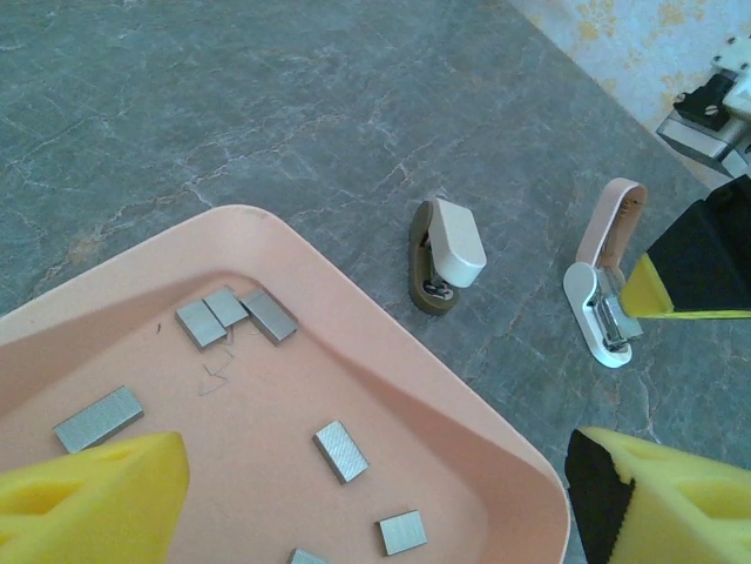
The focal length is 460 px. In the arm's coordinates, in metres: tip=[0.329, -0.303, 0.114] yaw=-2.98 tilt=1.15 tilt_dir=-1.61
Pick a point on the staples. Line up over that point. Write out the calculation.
Staples: pixel (340, 451)
Where the gripper would land: (274, 533)
Gap right in the picture ≈ 0.022 m
Gap up in the picture ≈ 0.030 m
Picture right, in the arm's axes = (cos(yaw), sin(yaw)) = (cos(-2.98), sin(-2.98)) = (-0.987, -0.161)
Picture up, in the arm's axes = (-sin(yaw), cos(yaw)) = (0.161, -0.987)
Move = gap right · picture right + gap up · picture up = 0.022 · (-0.987, -0.161) + 0.030 · (0.161, -0.987) = (-0.017, -0.033) m
Target = tip + move = (0.329, -0.303) + (-0.017, -0.033) = (0.312, -0.336) m
Distance to move = √((-0.017)² + (-0.033)²) = 0.037 m
Lined up already (within 0.02 m)? 0.037 ≥ 0.02, so no
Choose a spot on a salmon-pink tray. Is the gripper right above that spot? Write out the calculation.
Salmon-pink tray: pixel (352, 308)
Where the gripper would land: (274, 533)
Gap right in the picture ≈ 0.015 m
Gap up in the picture ≈ 0.079 m
Picture right, in the arm's axes = (cos(yaw), sin(yaw)) = (cos(-2.98), sin(-2.98)) = (-0.987, -0.161)
Picture up, in the arm's axes = (-sin(yaw), cos(yaw)) = (0.161, -0.987)
Move = gap right · picture right + gap up · picture up = 0.015 · (-0.987, -0.161) + 0.079 · (0.161, -0.987) = (-0.002, -0.080) m
Target = tip + move = (0.329, -0.303) + (-0.002, -0.080) = (0.327, -0.383) m
Distance to move = √((-0.002)² + (-0.080)²) = 0.080 m
Lined up (within 0.02 m)? 0.080 ≥ 0.02, so no
